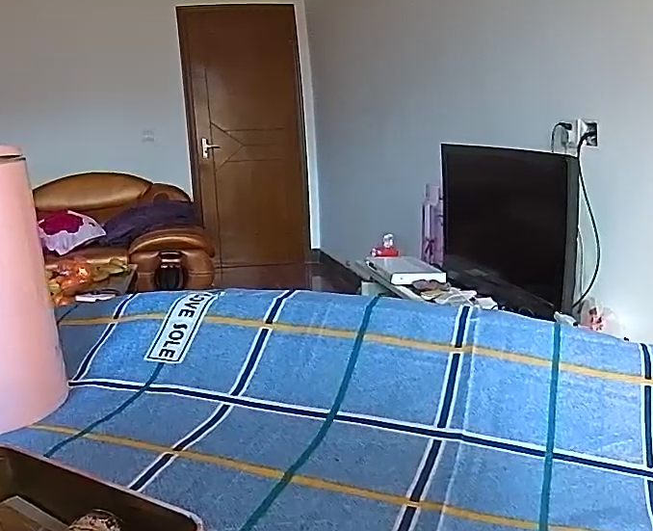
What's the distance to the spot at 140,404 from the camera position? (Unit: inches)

16.9

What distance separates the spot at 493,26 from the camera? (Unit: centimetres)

209.0

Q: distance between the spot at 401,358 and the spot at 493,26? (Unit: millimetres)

2020

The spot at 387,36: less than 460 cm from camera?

yes

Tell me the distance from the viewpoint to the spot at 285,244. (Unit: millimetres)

4715

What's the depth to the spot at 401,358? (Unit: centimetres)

44.7

